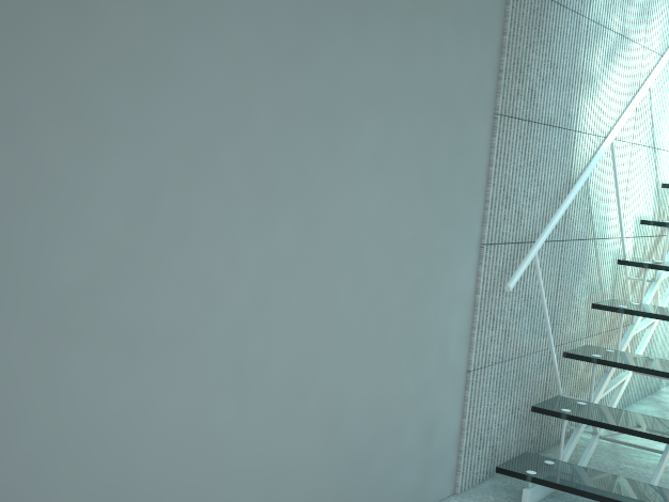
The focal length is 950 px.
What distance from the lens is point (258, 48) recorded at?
1981 millimetres

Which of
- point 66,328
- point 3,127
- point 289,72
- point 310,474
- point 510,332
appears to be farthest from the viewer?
point 510,332

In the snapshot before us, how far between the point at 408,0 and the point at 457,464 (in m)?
1.46

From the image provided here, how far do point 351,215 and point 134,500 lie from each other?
862 millimetres

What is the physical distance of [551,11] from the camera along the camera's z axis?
123 inches

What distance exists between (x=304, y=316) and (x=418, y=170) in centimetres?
59

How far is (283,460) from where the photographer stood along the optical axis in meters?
2.24

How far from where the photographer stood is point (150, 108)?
69.4 inches

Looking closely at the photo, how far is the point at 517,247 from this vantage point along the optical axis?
3.15m

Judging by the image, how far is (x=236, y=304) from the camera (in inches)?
80.0

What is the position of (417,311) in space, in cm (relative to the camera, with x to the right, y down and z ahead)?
(23, 17, 267)

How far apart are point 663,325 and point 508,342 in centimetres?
187

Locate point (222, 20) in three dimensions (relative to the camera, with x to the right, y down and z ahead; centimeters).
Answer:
(-22, -45, 189)

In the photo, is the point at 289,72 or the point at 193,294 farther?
the point at 289,72

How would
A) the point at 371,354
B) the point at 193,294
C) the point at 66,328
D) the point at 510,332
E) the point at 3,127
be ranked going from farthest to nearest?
the point at 510,332
the point at 371,354
the point at 193,294
the point at 66,328
the point at 3,127

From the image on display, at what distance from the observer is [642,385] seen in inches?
179

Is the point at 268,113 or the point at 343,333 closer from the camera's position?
the point at 268,113

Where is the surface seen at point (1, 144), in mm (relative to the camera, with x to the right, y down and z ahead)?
(-523, -167, 1522)

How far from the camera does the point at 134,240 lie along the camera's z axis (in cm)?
177

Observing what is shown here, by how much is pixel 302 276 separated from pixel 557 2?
153 cm

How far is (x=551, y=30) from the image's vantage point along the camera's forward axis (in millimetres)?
3139

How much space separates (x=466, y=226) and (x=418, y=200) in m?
0.31
